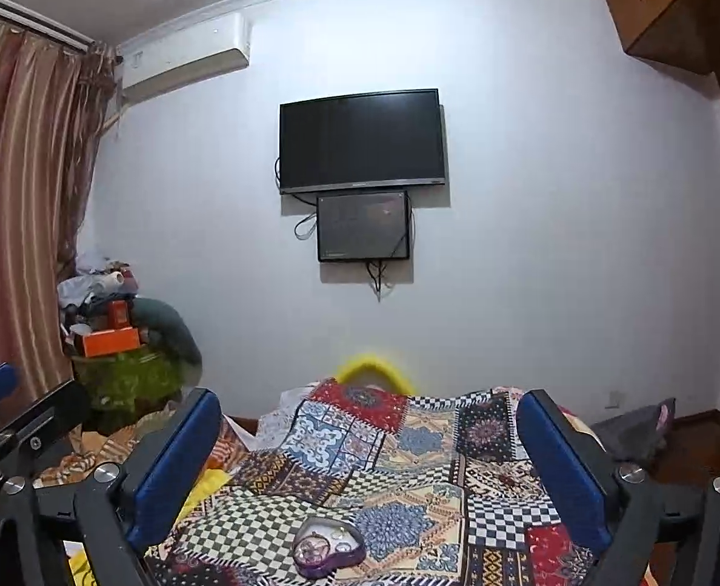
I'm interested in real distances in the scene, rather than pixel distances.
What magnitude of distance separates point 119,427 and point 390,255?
1.542 meters

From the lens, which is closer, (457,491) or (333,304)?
(457,491)

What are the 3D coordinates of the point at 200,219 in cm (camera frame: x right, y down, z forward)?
(-82.0, -37.8, 178.5)

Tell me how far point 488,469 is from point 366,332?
42.56 inches

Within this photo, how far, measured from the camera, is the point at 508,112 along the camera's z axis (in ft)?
4.846

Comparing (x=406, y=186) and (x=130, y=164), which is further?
(x=130, y=164)

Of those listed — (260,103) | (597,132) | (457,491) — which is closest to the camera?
(457,491)

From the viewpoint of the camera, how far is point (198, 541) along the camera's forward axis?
1.486 ft

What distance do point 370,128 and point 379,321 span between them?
2.825 feet

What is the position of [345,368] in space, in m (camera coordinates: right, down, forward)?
(-0.070, 0.352, 1.727)

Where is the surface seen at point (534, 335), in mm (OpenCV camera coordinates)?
(792, 194, 1563)

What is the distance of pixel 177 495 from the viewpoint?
0.087m

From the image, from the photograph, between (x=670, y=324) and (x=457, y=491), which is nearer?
(x=457, y=491)

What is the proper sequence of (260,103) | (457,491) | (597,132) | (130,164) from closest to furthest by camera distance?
(457,491), (597,132), (260,103), (130,164)

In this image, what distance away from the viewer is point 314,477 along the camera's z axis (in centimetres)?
69.3

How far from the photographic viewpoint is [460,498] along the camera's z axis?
0.523 metres

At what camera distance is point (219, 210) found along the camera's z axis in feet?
5.784

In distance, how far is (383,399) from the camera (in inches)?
40.83

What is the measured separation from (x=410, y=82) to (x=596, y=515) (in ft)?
5.929

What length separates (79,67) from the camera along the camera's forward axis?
147.1 centimetres

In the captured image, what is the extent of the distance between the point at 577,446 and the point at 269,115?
1900 millimetres

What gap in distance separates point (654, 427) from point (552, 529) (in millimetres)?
1317

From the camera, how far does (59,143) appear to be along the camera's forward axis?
1.459 metres
